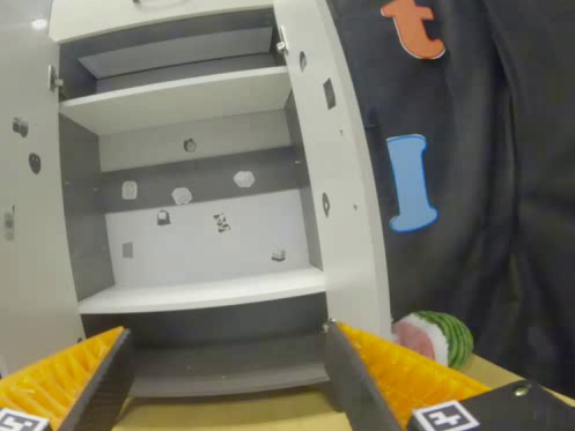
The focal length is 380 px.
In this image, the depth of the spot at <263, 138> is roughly 932 millimeters.
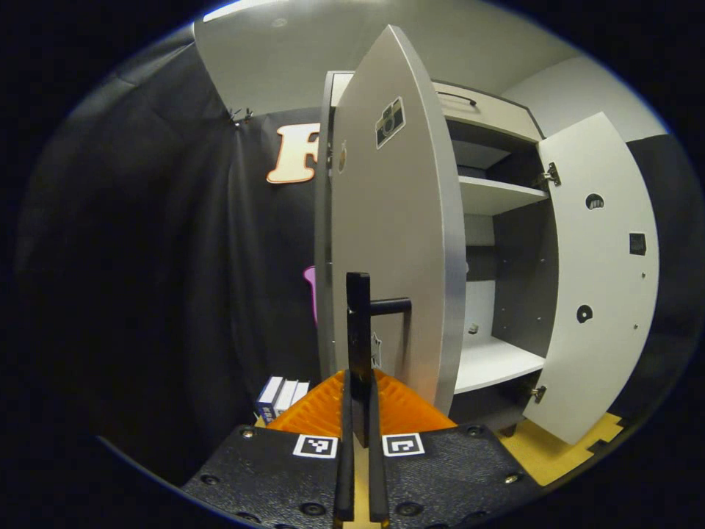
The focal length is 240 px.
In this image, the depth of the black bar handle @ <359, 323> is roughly 114 millimeters.
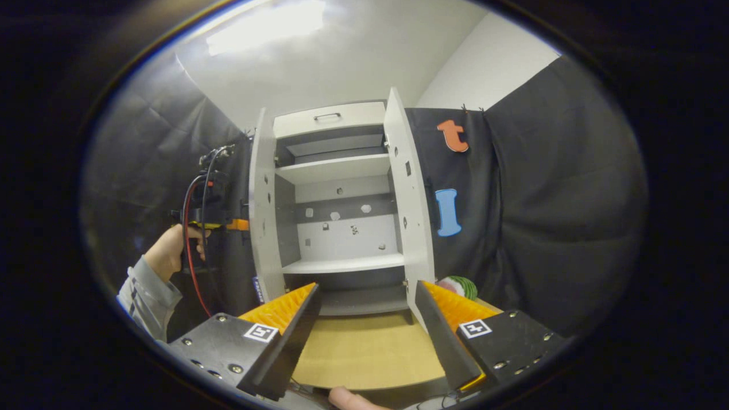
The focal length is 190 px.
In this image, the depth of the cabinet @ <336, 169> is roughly 782 millimeters.
